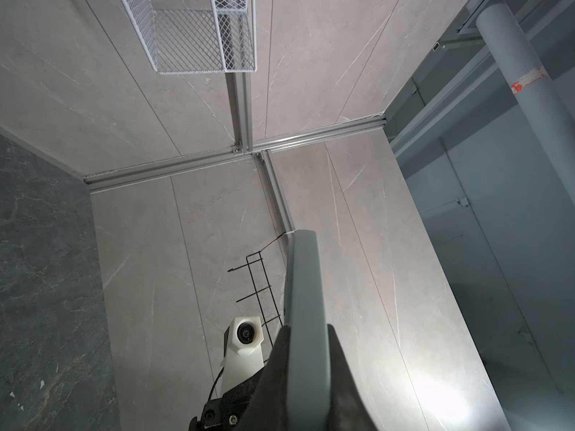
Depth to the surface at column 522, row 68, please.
1274 millimeters

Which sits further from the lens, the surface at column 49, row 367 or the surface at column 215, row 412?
the surface at column 49, row 367

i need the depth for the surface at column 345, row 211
791 millimeters

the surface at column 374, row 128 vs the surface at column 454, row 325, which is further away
the surface at column 374, row 128

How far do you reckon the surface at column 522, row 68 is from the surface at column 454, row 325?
1525 millimeters

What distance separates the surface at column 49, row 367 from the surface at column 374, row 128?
991 millimeters

